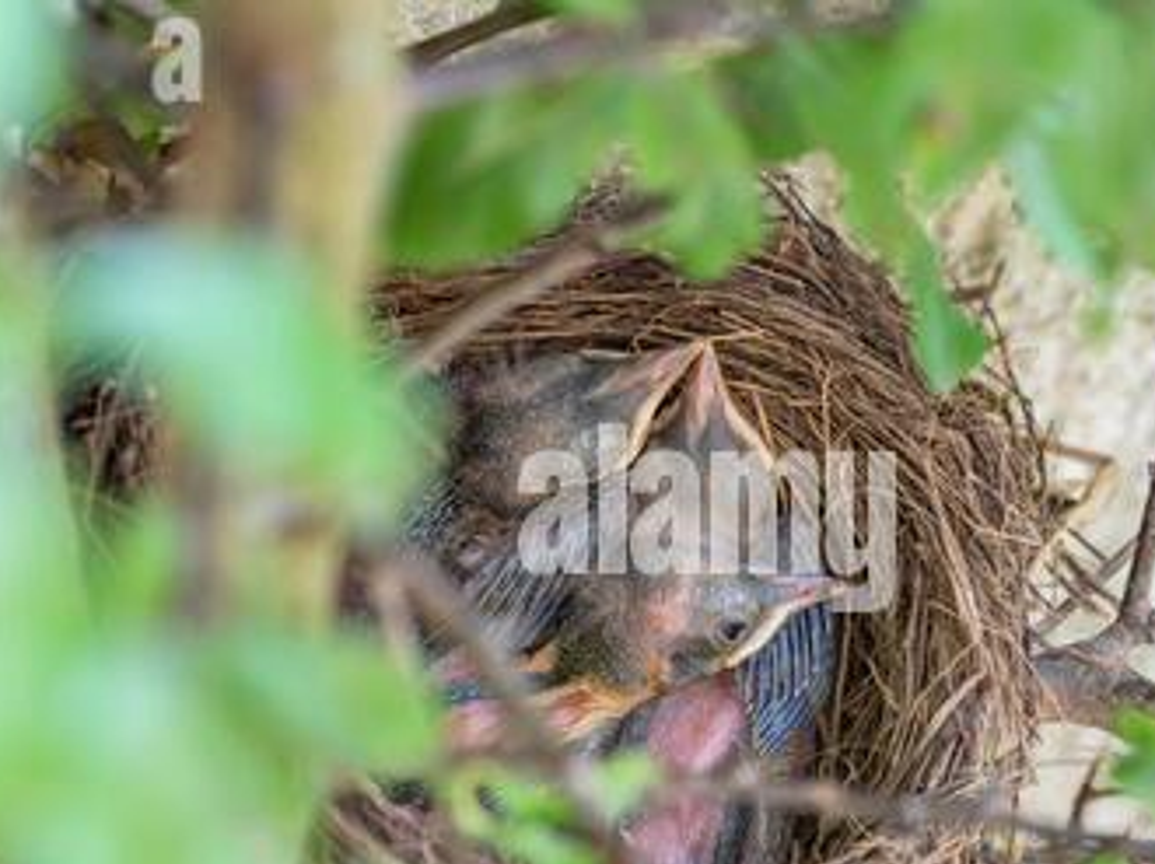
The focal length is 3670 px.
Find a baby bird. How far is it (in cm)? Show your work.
Position in the image: (691, 599)
Opposite edges: (624, 711), (715, 355)
Size in pixels = sqrt((715 - 624)^2 + (711 - 355)^2) = 367 px
True size ≈ 6.7 cm
Distance = focal length * true size / size in pixels = 3670 * 6.7 / 367 = 67.0 cm
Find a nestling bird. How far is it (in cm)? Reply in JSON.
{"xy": [708, 662], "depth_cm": 66.9}
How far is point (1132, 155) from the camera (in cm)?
41.2
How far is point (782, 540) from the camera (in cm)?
67.1
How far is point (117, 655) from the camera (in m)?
0.351
